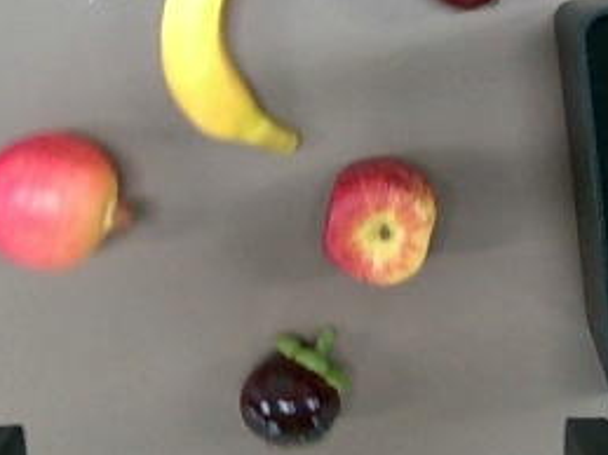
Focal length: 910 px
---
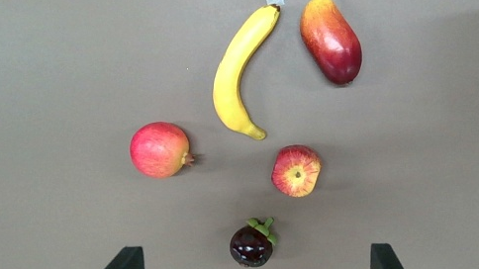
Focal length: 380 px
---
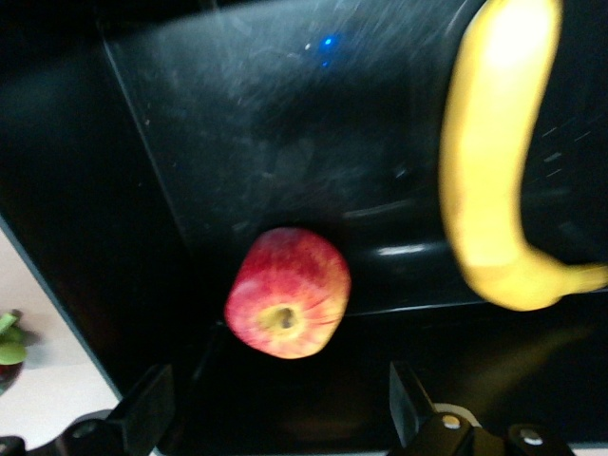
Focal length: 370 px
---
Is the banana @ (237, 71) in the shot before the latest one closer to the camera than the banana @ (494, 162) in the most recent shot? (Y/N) N.
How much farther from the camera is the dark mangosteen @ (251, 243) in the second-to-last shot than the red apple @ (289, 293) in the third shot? 13.6 inches.
